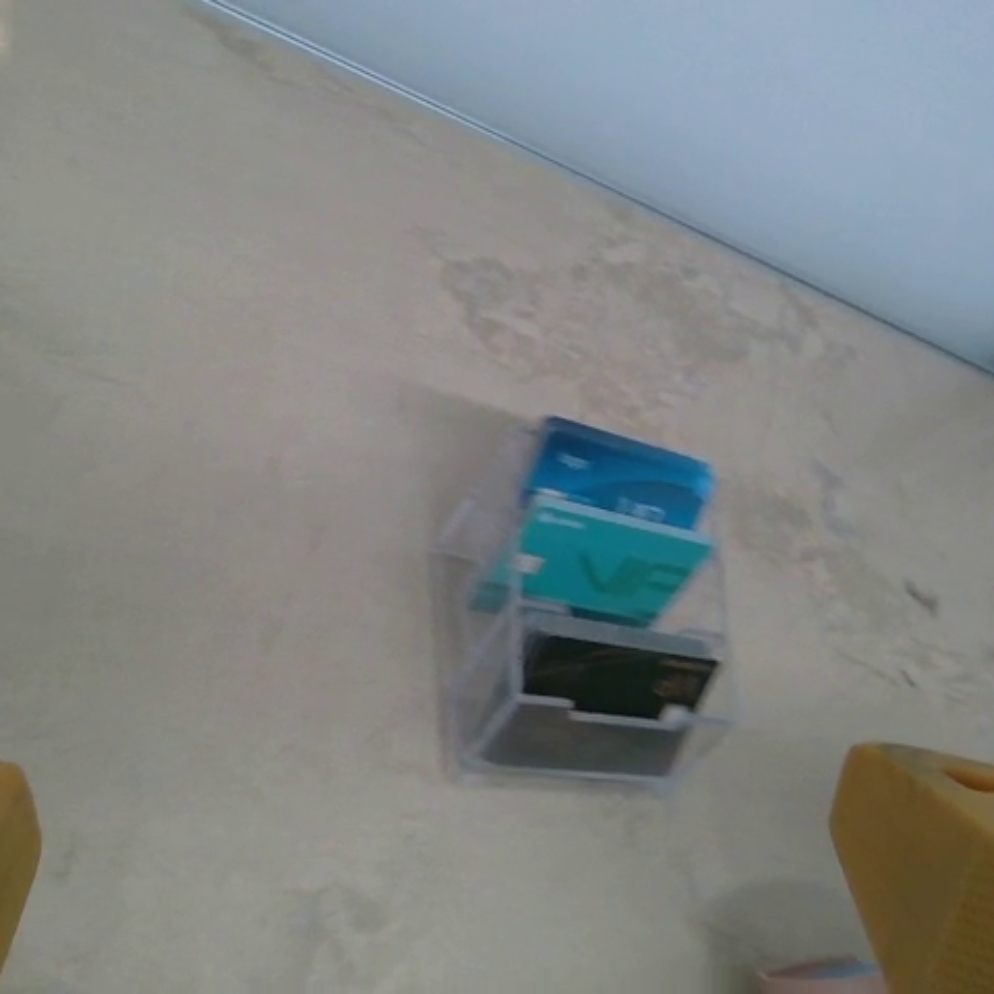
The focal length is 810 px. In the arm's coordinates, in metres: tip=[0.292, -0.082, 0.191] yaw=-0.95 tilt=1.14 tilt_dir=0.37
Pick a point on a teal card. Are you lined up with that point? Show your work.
Teal card: at (609, 564)
Going straight down, the gripper lands at: (119, 940)
Error right in the image ≈ 0.145 m
Error up in the image ≈ 0.132 m
Image right, in the arm's axes = (cos(yaw), sin(yaw)) = (cos(-0.95), sin(-0.95)) = (0.582, -0.813)
Image up, in the arm's axes = (-sin(yaw), cos(yaw)) = (0.813, 0.582)
Move = error right × image right + error up × image up = 0.145 × (0.582, -0.813) + 0.132 × (0.813, 0.582) = (0.192, -0.041) m
Goal = tip + move = (0.292, -0.082) + (0.192, -0.041) = (0.484, -0.123) m
Length of the move = √(0.192² + (-0.041)²) = 0.196 m
Lined up (within 0.02 m)? 0.196 ≥ 0.02, so no
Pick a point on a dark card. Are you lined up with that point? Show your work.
Dark card: at (618, 674)
Going straight down, the gripper lands at: (119, 940)
Error right in the image ≈ 0.149 m
Error up in the image ≈ 0.091 m
Image right, in the arm's axes = (cos(yaw), sin(yaw)) = (cos(-0.95), sin(-0.95)) = (0.582, -0.813)
Image up, in the arm's axes = (-sin(yaw), cos(yaw)) = (0.813, 0.582)
Move = error right × image right + error up × image up = 0.149 × (0.582, -0.813) + 0.091 × (0.813, 0.582) = (0.161, -0.068) m
Goal = tip + move = (0.292, -0.082) + (0.161, -0.068) = (0.453, -0.150) m
Length of the move = √(0.161² + (-0.068)²) = 0.175 m
Lined up (within 0.02 m)? 0.175 ≥ 0.02, so no
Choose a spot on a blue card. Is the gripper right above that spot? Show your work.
Blue card: at (624, 473)
Going straight down, the gripper lands at: (119, 940)
Error right in the image ≈ 0.144 m
Error up in the image ≈ 0.165 m
Image right, in the arm's axes = (cos(yaw), sin(yaw)) = (cos(-0.95), sin(-0.95)) = (0.582, -0.813)
Image up, in the arm's axes = (-sin(yaw), cos(yaw)) = (0.813, 0.582)
Move = error right × image right + error up × image up = 0.144 × (0.582, -0.813) + 0.165 × (0.813, 0.582) = (0.218, -0.021) m
Goal = tip + move = (0.292, -0.082) + (0.218, -0.021) = (0.510, -0.103) m
Length of the move = √(0.218² + (-0.021)²) = 0.219 m
Lined up (within 0.02 m)? 0.219 ≥ 0.02, so no
